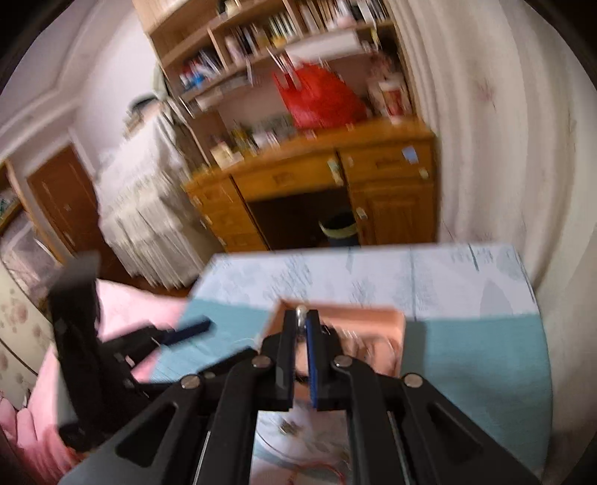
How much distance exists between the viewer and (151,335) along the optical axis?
0.571 ft

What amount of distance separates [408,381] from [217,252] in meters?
1.475

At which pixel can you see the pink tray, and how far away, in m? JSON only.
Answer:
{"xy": [392, 317], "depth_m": 0.261}

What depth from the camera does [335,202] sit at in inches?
52.81

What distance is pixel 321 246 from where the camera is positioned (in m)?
1.501

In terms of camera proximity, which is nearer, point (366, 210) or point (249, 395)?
point (249, 395)

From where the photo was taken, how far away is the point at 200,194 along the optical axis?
3.568 ft

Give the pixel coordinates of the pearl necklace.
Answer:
[300,309]

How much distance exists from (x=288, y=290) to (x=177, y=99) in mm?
1276

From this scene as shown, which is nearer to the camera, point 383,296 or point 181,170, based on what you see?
point 383,296

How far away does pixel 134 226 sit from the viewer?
4.406 ft

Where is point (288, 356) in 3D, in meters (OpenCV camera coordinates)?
(-0.005, 0.039, 0.084)

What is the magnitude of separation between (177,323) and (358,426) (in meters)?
0.485

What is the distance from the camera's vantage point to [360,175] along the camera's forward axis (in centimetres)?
78.4

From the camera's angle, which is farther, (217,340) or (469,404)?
(217,340)

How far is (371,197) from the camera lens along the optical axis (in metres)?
0.833

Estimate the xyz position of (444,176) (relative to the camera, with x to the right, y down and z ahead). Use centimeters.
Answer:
(44.0, -24.3, 56.2)

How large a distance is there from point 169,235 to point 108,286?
540 millimetres

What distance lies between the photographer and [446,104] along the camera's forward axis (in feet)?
1.283
